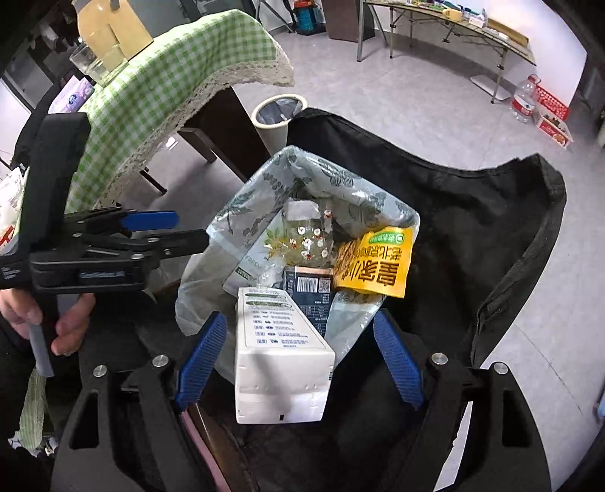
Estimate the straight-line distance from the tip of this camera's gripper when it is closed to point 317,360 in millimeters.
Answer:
59

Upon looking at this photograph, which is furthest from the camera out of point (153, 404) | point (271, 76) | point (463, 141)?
point (463, 141)

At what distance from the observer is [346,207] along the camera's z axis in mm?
287

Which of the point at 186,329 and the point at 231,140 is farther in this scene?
the point at 231,140

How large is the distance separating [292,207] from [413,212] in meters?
0.16

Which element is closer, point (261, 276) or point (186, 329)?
point (186, 329)

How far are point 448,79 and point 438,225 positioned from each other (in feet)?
5.24

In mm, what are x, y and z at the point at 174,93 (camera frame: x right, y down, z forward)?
(-153, -191, 203)

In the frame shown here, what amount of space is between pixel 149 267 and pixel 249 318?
0.12 metres

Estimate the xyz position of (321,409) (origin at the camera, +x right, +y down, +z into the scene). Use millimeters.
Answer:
(18, 131, 162)

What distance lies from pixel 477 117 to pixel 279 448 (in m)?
1.63

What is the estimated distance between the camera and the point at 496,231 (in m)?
0.21

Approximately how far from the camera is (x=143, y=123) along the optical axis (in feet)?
0.66

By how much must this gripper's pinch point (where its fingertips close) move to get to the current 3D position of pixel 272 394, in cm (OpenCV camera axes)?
(-2.2, 7.1, 2.3)

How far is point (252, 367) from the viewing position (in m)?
0.15

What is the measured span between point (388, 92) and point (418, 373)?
1491 millimetres

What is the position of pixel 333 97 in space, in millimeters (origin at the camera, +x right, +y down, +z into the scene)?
(193, -896, 1133)

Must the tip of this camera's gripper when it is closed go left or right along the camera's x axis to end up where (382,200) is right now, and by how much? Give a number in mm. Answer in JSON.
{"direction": "right", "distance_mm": 91}

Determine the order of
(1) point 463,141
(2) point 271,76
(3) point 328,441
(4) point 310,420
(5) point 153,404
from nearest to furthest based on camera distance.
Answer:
(5) point 153,404 → (4) point 310,420 → (3) point 328,441 → (2) point 271,76 → (1) point 463,141

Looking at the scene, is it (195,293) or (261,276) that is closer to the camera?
(195,293)

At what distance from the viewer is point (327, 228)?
328 mm

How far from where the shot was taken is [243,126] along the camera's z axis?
1.214ft

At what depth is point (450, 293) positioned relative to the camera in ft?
0.83

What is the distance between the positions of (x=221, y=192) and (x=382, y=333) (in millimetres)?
1099

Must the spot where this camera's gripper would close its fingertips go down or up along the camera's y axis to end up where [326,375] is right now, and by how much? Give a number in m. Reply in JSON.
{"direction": "down", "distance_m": 0.061}

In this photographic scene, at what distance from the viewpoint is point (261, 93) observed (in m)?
1.29

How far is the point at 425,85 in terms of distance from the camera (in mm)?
1045
